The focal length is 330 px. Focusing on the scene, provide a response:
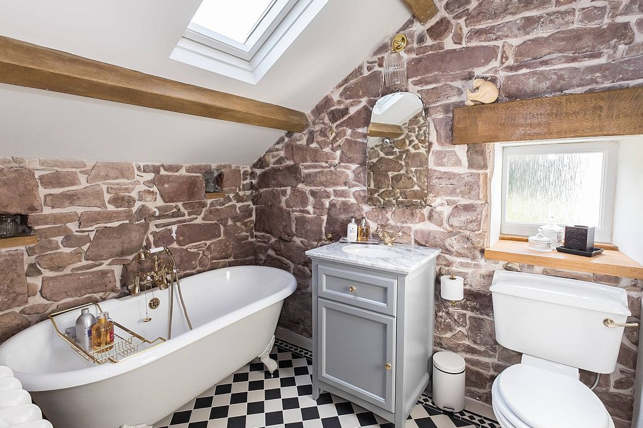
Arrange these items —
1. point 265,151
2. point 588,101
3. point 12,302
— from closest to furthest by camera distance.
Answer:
point 588,101
point 12,302
point 265,151

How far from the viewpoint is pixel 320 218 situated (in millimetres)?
2735

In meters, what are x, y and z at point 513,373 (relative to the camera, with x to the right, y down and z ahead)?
(0.93, 0.77, 1.61)

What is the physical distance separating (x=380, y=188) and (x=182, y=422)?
1909 millimetres

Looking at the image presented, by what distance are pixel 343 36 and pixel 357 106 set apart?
52 centimetres

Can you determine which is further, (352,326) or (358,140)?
(358,140)

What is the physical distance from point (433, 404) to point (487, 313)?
2.24ft

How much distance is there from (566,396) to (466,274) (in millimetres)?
763

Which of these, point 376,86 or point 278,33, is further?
point 376,86

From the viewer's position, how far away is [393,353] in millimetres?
1789

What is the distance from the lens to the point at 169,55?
1665 millimetres

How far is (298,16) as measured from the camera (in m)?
1.84

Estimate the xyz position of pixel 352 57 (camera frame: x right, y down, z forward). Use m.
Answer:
(0.22, -1.09, 2.31)

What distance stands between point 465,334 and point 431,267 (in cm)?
49

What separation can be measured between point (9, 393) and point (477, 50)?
2.59 metres

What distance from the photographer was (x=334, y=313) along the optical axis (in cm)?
203

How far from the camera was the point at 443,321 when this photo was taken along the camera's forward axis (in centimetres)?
217

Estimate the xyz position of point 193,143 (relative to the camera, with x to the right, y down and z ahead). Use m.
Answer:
(-0.92, -0.51, 2.41)

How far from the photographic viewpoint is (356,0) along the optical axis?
1821mm

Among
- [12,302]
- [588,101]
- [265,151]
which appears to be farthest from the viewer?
[265,151]

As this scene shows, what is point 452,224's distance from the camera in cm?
209

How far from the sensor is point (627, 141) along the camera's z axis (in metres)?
1.80
